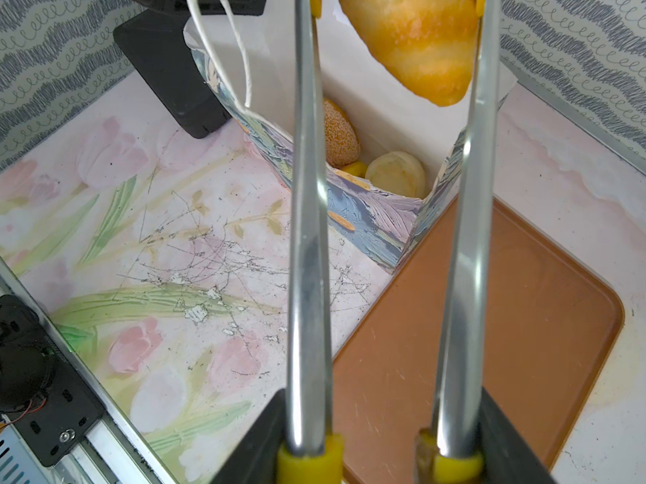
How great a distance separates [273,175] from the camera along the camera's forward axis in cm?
49.6

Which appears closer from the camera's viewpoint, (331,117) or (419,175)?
(419,175)

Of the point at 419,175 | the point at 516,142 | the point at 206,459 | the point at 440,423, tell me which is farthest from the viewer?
the point at 516,142

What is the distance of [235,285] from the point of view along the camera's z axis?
0.466m

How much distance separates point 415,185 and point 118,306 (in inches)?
16.10

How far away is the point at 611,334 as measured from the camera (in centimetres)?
38.3

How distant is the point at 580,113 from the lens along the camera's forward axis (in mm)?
466

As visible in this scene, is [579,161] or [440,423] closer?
[440,423]

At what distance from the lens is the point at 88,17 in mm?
524

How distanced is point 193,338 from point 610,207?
1.986 feet

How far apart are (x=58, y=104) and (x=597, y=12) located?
0.806 meters

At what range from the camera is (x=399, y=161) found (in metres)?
0.367

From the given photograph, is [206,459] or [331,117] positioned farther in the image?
[206,459]

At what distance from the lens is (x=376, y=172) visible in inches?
15.35

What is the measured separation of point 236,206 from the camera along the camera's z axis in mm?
492

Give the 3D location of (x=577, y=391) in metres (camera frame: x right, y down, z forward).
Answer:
(0.319, 0.176, 0.377)

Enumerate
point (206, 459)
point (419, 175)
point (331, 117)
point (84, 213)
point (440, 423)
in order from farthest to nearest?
point (84, 213) > point (206, 459) > point (331, 117) > point (419, 175) > point (440, 423)

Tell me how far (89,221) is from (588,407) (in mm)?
701

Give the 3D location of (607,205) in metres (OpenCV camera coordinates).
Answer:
(0.421, -0.049, 0.421)

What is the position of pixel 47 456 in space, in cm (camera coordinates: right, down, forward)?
(-29.9, 22.0, 43.7)

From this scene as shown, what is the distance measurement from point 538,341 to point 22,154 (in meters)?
0.820

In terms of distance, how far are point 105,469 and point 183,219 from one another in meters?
0.283

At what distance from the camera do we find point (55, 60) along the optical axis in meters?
0.538
